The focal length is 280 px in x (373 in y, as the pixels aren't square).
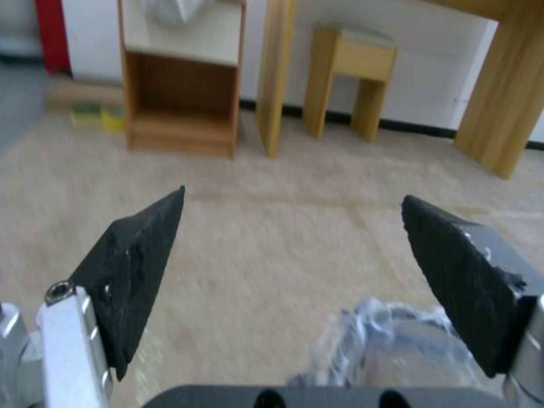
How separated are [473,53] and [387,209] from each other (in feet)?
4.363

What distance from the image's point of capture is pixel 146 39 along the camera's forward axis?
2.927 ft

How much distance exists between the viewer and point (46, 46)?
1428 millimetres

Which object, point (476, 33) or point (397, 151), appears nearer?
point (397, 151)

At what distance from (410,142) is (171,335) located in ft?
5.299

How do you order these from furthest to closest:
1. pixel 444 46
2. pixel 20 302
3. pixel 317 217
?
pixel 444 46 → pixel 317 217 → pixel 20 302

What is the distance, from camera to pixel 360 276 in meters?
0.767

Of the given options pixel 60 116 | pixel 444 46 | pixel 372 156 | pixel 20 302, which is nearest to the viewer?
pixel 20 302

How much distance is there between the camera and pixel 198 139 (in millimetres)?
1075

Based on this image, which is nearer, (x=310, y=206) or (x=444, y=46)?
(x=310, y=206)

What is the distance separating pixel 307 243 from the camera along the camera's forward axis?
2.728 ft

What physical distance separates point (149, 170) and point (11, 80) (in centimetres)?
94.5

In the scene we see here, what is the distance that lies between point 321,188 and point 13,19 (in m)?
1.656

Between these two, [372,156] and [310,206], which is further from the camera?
[372,156]

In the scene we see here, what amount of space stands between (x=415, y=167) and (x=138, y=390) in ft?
4.572

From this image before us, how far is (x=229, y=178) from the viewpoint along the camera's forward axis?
39.99 inches

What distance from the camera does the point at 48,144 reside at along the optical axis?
961 mm

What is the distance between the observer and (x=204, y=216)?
0.832 metres

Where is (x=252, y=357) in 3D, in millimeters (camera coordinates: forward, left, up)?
(543, 38, -223)

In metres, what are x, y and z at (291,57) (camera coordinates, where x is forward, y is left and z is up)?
(1.558, -0.109, 0.613)

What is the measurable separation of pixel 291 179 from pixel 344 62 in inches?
22.15

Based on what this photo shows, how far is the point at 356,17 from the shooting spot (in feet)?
5.092

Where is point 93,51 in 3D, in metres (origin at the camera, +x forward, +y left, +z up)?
(1.353, 0.873, 0.560)
